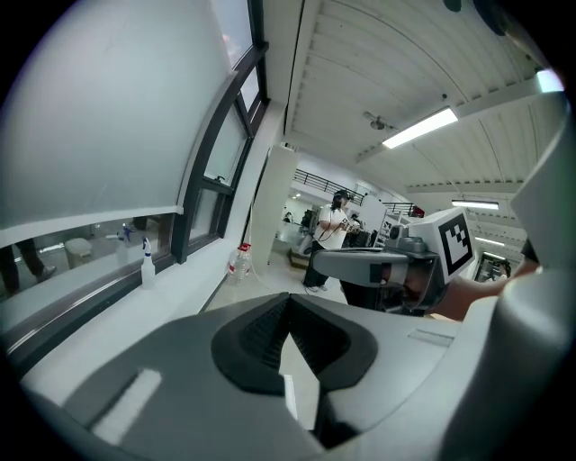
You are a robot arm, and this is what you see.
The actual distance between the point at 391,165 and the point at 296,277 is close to 3360mm.
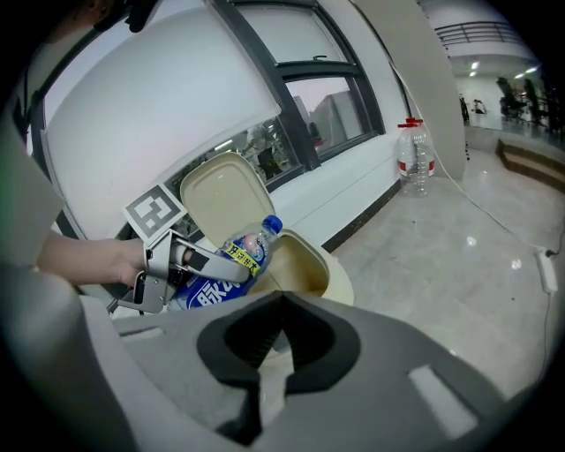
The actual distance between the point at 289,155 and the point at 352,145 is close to 535mm.
